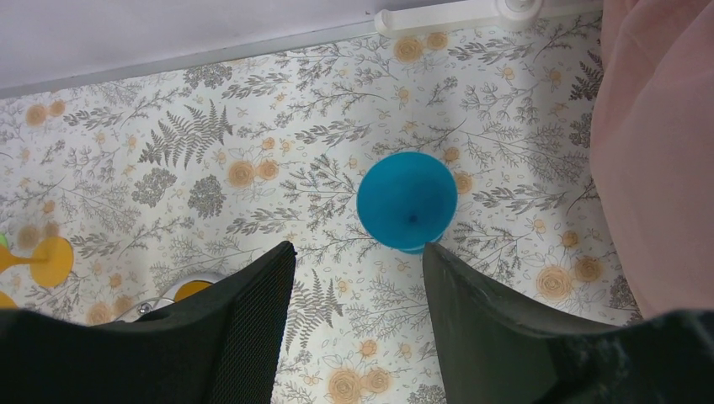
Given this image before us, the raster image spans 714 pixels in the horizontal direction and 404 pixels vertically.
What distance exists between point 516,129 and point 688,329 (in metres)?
0.47

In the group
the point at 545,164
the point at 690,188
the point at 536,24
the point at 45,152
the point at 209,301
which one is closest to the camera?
the point at 209,301

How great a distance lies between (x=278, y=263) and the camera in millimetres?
122

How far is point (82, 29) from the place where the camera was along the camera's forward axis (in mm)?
503

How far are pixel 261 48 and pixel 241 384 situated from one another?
1.813ft

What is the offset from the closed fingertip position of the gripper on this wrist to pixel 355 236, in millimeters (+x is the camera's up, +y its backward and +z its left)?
(-21, -325, 5)

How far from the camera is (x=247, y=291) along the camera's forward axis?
0.09m

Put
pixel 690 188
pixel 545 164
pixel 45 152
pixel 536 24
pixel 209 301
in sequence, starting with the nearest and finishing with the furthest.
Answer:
pixel 209 301
pixel 690 188
pixel 545 164
pixel 536 24
pixel 45 152

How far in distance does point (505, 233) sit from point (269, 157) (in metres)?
0.33

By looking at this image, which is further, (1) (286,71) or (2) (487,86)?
(1) (286,71)

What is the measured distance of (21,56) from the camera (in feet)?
1.80

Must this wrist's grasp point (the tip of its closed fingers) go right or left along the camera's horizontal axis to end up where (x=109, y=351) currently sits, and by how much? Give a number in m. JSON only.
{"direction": "left", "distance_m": 0.031}

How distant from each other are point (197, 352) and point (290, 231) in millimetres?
431

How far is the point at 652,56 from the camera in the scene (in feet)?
0.75

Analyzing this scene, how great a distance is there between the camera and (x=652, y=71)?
0.23m

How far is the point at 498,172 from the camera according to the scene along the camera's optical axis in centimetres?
45.8

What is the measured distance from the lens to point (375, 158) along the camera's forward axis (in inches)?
19.19

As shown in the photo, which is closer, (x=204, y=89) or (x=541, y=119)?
(x=541, y=119)

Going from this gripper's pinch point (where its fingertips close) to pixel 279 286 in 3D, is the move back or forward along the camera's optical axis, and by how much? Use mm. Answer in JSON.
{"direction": "back", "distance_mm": 25}

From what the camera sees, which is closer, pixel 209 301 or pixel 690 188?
pixel 209 301

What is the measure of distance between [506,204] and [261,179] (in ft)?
1.07

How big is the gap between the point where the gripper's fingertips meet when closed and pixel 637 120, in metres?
0.20

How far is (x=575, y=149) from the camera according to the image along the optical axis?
17.59 inches

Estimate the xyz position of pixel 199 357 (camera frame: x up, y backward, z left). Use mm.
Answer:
(-27, -64, 29)

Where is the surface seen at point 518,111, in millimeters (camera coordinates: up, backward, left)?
(122, -466, -203)

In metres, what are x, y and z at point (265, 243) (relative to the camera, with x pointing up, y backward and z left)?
(-0.051, -0.493, 0.128)

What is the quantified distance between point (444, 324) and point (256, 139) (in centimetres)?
46.2
